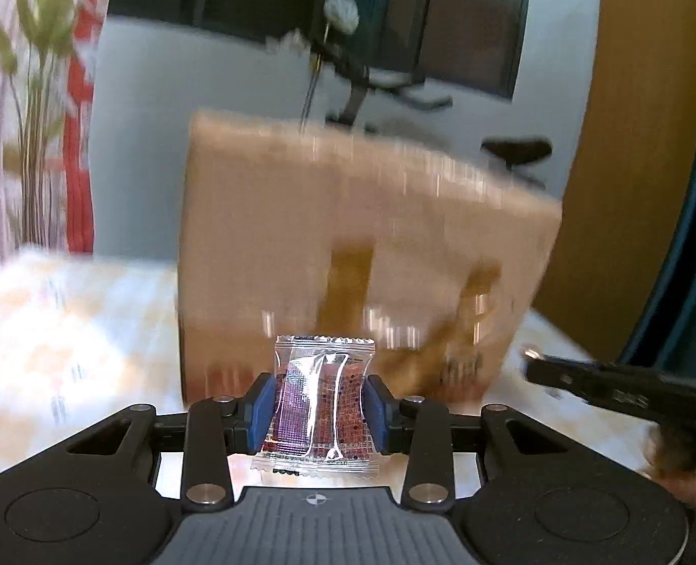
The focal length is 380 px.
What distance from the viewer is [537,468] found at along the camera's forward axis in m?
0.063

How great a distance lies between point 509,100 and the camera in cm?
125.4

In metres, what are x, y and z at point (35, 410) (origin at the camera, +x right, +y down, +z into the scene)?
(-0.245, 0.101, 0.210)

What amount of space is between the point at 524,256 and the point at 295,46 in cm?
159.4

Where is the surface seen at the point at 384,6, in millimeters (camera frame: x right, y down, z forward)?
(213, -1379, 1522)

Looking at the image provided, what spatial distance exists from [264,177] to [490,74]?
1502 mm

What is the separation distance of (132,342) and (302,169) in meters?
0.249

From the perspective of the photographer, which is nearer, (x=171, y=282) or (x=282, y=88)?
(x=171, y=282)

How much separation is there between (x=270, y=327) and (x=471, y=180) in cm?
17.3

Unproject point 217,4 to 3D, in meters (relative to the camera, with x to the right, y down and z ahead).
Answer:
(-0.484, -1.105, 1.129)

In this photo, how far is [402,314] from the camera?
0.276m

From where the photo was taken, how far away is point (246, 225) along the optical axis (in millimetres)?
222

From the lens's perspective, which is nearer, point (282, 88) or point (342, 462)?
point (342, 462)

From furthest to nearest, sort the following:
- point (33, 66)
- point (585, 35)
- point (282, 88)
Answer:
point (282, 88)
point (585, 35)
point (33, 66)

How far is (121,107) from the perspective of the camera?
0.887 meters

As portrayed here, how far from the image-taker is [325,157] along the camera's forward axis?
21.6 cm

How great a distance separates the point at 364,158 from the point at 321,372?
0.437 ft

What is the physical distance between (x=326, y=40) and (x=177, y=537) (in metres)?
1.955

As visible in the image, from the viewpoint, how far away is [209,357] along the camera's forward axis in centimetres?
25.6

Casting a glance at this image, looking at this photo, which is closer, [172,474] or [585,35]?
[172,474]

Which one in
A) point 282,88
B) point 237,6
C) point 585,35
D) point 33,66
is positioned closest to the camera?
point 33,66

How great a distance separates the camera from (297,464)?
0.129 m

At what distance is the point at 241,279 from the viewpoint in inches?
9.32
